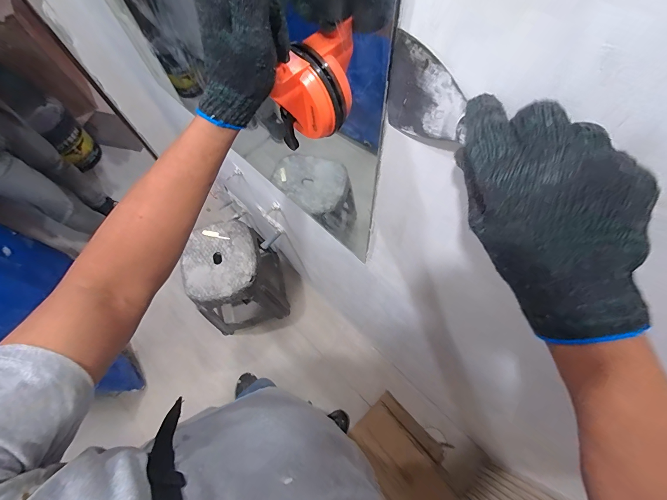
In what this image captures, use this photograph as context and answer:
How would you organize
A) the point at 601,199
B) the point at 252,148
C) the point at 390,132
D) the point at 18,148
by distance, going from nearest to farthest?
1. the point at 601,199
2. the point at 390,132
3. the point at 18,148
4. the point at 252,148

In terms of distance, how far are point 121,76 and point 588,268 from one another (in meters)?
1.54

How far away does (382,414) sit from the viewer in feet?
4.32

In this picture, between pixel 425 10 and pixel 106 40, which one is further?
pixel 106 40

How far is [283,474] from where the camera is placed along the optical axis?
1.084ft

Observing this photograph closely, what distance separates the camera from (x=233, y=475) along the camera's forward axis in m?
0.30

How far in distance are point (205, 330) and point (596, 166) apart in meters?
1.61

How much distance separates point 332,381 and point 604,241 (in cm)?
139.0

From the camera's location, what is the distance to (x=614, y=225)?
17.5cm

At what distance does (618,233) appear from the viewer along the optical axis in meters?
0.18

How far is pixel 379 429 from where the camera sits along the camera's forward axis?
1282mm

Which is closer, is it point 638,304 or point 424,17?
point 638,304

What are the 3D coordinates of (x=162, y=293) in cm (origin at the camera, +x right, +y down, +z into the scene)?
(-80.5, 20.7, 149.6)

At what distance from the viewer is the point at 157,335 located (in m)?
1.51

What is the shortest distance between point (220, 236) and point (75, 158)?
1.22 m

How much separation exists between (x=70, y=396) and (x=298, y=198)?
110.2 centimetres

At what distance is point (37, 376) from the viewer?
25.3 centimetres

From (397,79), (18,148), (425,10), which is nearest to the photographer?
(425,10)

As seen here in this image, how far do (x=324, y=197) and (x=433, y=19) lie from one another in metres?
1.08

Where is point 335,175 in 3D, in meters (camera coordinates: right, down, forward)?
(0.010, -0.315, 1.343)

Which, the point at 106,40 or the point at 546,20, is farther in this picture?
the point at 106,40

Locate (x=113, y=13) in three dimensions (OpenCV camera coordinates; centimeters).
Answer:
(-70.6, -75.7, 101.7)

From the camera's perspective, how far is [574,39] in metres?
0.18
